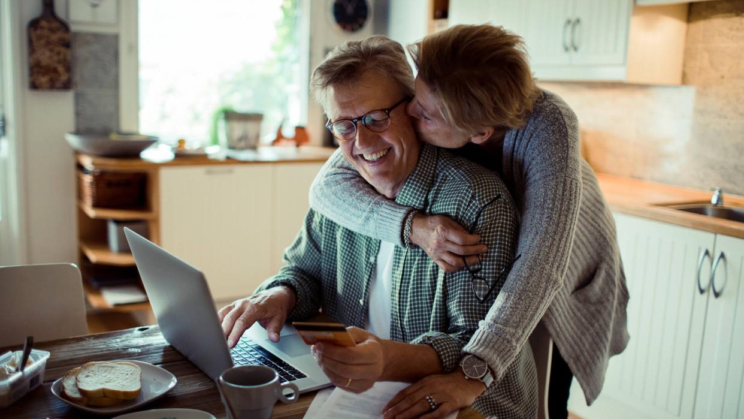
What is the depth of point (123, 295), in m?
3.607
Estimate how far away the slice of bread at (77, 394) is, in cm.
119.2
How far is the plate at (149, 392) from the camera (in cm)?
124.7
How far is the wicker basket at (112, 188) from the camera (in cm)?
356.1
